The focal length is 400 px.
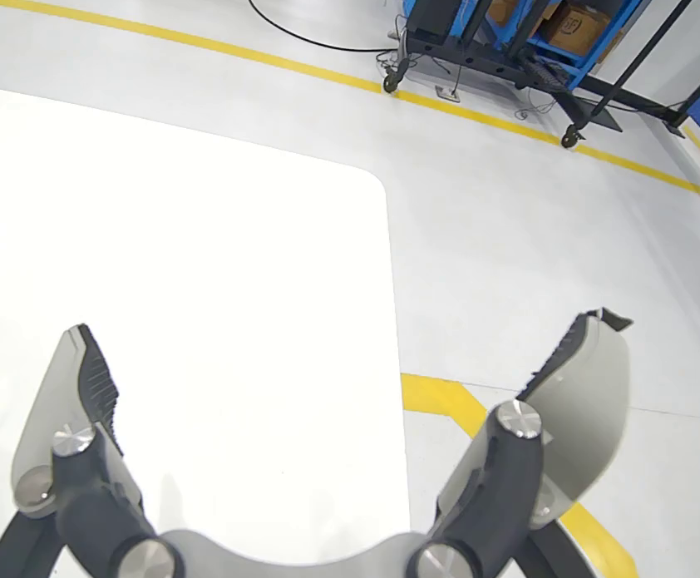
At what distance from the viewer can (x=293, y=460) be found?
0.266 metres

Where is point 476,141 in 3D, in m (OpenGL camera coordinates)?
(0.579, 0.686, -1.932)

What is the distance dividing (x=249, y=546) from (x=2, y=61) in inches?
75.73

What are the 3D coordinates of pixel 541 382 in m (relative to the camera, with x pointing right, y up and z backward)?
(0.041, -0.020, -0.088)

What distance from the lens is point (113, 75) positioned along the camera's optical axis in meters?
1.456

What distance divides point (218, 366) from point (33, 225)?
0.629ft

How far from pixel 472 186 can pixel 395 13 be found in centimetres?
165.8

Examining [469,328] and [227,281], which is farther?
[469,328]

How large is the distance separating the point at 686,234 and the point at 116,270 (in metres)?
2.552

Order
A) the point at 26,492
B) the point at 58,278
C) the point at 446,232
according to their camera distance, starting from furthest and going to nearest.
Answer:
the point at 446,232 → the point at 58,278 → the point at 26,492

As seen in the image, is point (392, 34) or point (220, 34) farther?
point (392, 34)

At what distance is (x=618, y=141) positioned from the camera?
246.0cm

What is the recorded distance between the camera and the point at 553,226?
1708mm

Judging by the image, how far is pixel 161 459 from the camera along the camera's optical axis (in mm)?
240

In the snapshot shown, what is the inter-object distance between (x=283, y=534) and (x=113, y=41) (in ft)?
6.694

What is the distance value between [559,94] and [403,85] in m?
0.835

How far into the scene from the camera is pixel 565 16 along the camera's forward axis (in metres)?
2.381

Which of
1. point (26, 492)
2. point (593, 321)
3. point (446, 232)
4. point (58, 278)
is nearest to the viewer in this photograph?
point (26, 492)

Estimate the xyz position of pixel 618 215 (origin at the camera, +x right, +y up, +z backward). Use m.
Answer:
(1.234, 0.338, -1.933)

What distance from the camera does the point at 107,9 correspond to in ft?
5.630

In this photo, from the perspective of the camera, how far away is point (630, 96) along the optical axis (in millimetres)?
2748

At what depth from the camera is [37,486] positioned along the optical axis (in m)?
0.072

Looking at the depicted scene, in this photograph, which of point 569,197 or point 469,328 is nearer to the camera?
point 469,328
